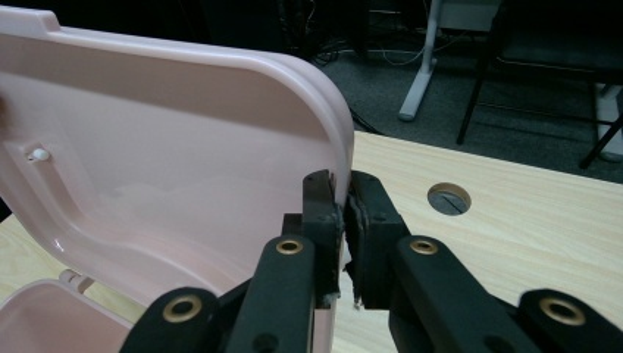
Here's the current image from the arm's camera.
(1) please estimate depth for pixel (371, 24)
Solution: I'd estimate 2.020 meters.
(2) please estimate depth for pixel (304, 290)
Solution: I'd estimate 0.057 meters.
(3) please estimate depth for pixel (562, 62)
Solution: I'd estimate 0.915 meters.
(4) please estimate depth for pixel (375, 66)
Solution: I'd estimate 1.748 meters.
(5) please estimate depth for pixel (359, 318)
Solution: I'd estimate 0.305 meters.
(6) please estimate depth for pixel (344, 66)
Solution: I'd estimate 1.782 meters.
